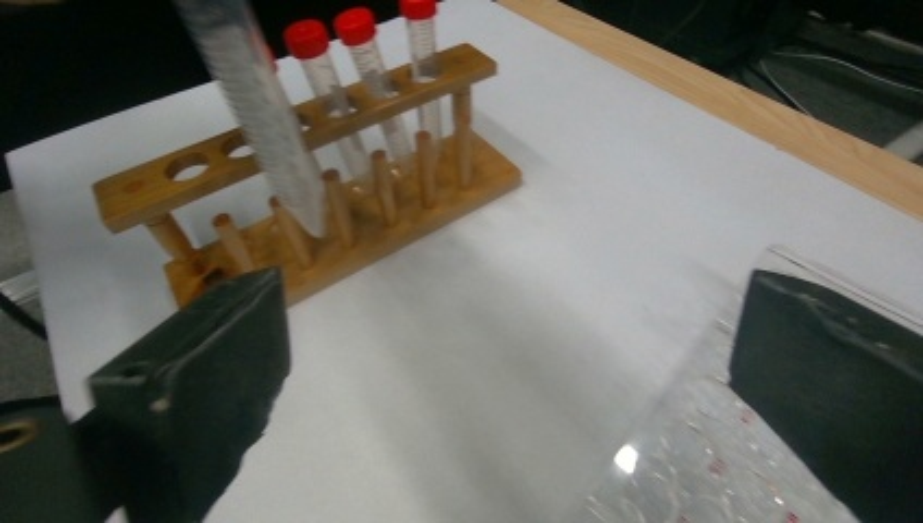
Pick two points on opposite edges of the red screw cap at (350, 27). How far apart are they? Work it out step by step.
Physical size ≈ 2.1 cm
Edges: (335, 31), (373, 22)
Size in the image = sqrt((373 - 335)^2 + (31 - 22)^2) = 39 px
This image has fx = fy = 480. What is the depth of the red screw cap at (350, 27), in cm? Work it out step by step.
Depth = focal length * physical size / size in the image = 480 * 2.1 / 39 = 25.8 cm
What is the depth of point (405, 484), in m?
0.23
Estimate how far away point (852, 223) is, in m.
0.32
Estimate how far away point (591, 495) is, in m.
0.22
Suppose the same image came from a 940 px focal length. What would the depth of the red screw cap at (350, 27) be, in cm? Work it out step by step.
Depth = focal length * physical size / size in the image = 940 * 2.1 / 39 = 50.6 cm
